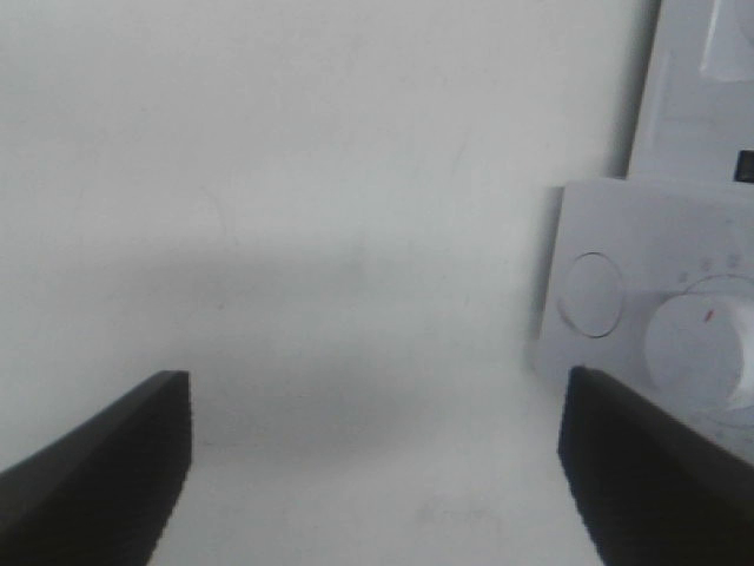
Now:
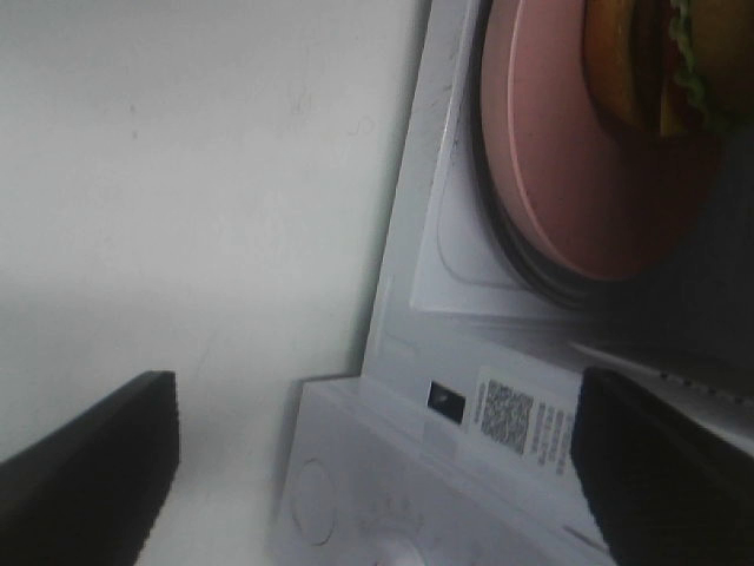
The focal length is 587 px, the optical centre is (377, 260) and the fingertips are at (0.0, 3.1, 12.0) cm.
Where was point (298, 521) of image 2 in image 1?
[570, 320]
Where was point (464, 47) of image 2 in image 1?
out of view
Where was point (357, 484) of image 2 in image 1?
[655, 260]
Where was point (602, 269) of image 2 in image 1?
out of view
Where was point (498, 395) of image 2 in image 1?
out of view
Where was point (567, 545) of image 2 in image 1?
out of view
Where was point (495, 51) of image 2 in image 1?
out of view
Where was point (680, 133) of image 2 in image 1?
out of view
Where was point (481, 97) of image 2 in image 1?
out of view
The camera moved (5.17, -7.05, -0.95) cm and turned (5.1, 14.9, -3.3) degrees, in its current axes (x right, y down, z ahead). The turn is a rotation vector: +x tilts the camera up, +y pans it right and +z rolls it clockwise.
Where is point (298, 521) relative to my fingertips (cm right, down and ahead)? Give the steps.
Same point in image 1: (570, 320)
Lens distortion: small
With the camera's turn undone = (570, 320) rotated by (-5.1, -14.9, 3.3) degrees = (407, 376)
Parallax in y = 376 - 521 = -145 px
Pixels from centre = 376 - 260 = 116 px
Depth = (focal length * move down - pixels from centre * move ahead) / parallax = (587 * (-7.05) - 116 * (-0.95)) / (-145) = (-4138.35 - (-110.2)) / (-145) = -4028.15 / (-145) = 27.8 cm
Right of the camera = (x - centre x) * depth / focal length = (298 - 377) * 27.8 / 587 = -3.7 cm
Down from the camera = (y - centre y) * depth / focal length = (521 - 260) * 27.8 / 587 = 12.4 cm
Offset = (right, down, depth) - fingertips = (-3.7, 12.4, 27.8) - (0.0, 3.1, 12.0) = (-3.7, 9.3, 15.8) cm
Between the fingers? no
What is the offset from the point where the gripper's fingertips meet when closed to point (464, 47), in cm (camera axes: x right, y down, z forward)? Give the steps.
Same point in image 1: out of view, so can't triangulate
Estimated depth ≈ 27.4 cm
Right of the camera = (x - centre x) * depth / focal length = (464 - 377) * 27.4 / 587 = 4.1 cm
Down from the camera = (y - centre y) * depth / focal length = (47 - 260) * 27.4 / 587 = -9.9 cm
Offset = (right, down, depth) - fingertips = (4.1, -9.9, 27.4) - (0.0, 3.1, 12.0) = (4.1, -13.0, 15.4) cm
Between the fingers? no
